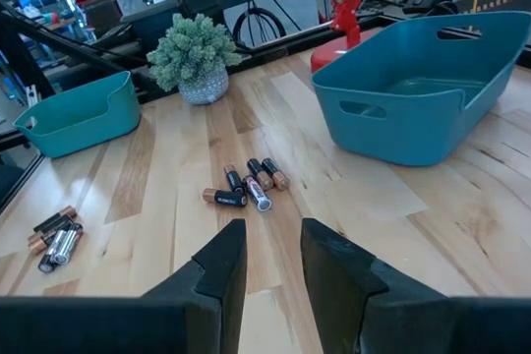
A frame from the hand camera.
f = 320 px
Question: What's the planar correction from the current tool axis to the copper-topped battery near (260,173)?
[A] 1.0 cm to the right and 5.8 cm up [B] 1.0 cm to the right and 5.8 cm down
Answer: B

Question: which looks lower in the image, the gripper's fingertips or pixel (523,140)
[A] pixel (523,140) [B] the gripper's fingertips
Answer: B

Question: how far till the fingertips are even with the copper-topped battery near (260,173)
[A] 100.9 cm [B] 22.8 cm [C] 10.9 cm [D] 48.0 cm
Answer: B

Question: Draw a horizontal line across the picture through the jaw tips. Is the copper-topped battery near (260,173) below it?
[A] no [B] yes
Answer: A

